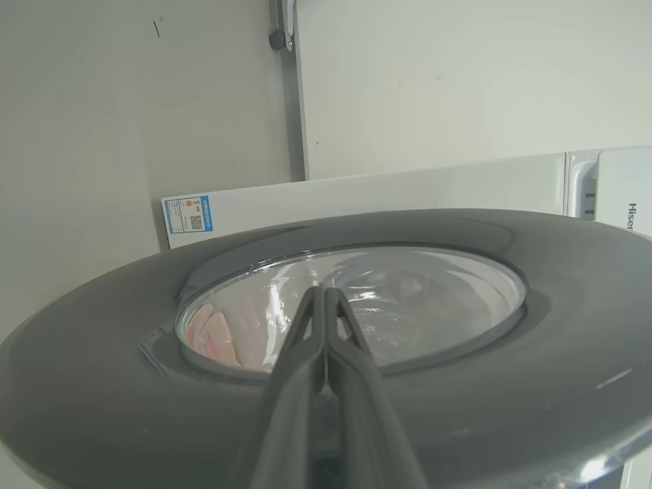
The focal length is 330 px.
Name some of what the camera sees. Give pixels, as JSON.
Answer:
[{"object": "washing machine door", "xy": [563, 319]}]

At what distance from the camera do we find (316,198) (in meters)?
0.504

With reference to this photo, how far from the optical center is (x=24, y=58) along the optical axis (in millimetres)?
417

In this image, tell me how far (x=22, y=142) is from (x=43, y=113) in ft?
0.181

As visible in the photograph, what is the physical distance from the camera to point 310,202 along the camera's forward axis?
50.9cm

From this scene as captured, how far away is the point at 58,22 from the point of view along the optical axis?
1.505 ft

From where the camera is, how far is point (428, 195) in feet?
1.508

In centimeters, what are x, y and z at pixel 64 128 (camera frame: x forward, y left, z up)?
(47.5, 38.6, 17.2)

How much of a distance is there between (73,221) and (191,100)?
374 millimetres

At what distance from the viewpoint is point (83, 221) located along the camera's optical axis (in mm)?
508

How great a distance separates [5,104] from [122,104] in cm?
19.8

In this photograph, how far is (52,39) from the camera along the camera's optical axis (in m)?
0.454

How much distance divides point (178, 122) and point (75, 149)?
0.237 meters

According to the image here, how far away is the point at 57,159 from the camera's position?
0.468 metres

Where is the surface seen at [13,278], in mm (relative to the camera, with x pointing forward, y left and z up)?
(416, 416, -44)
